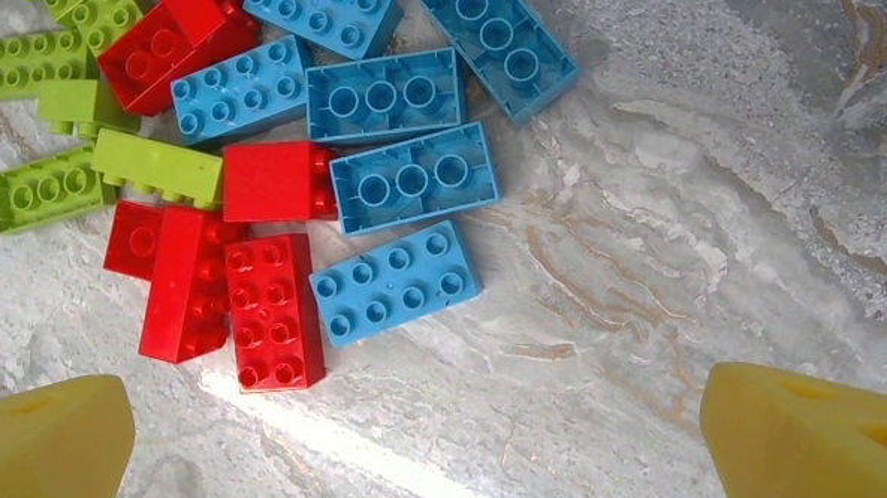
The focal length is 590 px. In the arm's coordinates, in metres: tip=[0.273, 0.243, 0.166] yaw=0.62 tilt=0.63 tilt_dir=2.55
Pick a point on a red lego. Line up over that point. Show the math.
Red lego: pixel (277, 331)
Going straight down, the gripper lands at: (508, 312)
Error right in the picture ≈ -0.093 m
Error up in the picture ≈ -0.006 m
Picture right, in the arm's axes = (cos(yaw), sin(yaw)) = (cos(0.62), sin(0.62)) = (0.814, 0.581)
Picture up, in the arm's axes = (-sin(yaw), cos(yaw)) = (-0.581, 0.814)
Move = error right × picture right + error up × picture up = -0.093 × (0.814, 0.581) + (-0.006) × (-0.581, 0.814) = (-0.072, -0.059) m
Goal = tip + move = (0.273, 0.243) + (-0.072, -0.059) = (0.201, 0.184) m
Length of the move = √((-0.072)² + (-0.059)²) = 0.093 m
Lined up before moving (within 0.02 m)? 0.093 ≥ 0.02, so no
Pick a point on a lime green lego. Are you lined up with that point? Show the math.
Lime green lego: pixel (54, 189)
Going straight down, the gripper lands at: (508, 312)
Error right in the picture ≈ -0.221 m
Error up in the picture ≈ 0.060 m
Picture right, in the arm's axes = (cos(yaw), sin(yaw)) = (cos(0.62), sin(0.62)) = (0.814, 0.581)
Picture up, in the arm's axes = (-sin(yaw), cos(yaw)) = (-0.581, 0.814)
Move = error right × picture right + error up × picture up = -0.221 × (0.814, 0.581) + 0.060 × (-0.581, 0.814) = (-0.215, -0.080) m
Goal = tip + move = (0.273, 0.243) + (-0.215, -0.080) = (0.058, 0.163) m
Length of the move = √((-0.215)² + (-0.080)²) = 0.229 m
Lined up (within 0.02 m)? 0.229 ≥ 0.02, so no
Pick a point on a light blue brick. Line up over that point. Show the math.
Light blue brick: pixel (500, 36)
Going straight down, the gripper lands at: (508, 312)
Error right in the picture ≈ 0.004 m
Error up in the picture ≈ 0.110 m
Picture right, in the arm's axes = (cos(yaw), sin(yaw)) = (cos(0.62), sin(0.62)) = (0.814, 0.581)
Picture up, in the arm's axes = (-sin(yaw), cos(yaw)) = (-0.581, 0.814)
Move = error right × picture right + error up × picture up = 0.004 × (0.814, 0.581) + 0.110 × (-0.581, 0.814) = (-0.061, 0.092) m
Goal = tip + move = (0.273, 0.243) + (-0.061, 0.092) = (0.212, 0.335) m
Length of the move = √((-0.061)² + 0.092²) = 0.110 m
Lined up before moving (within 0.02 m)? 0.110 ≥ 0.02, so no
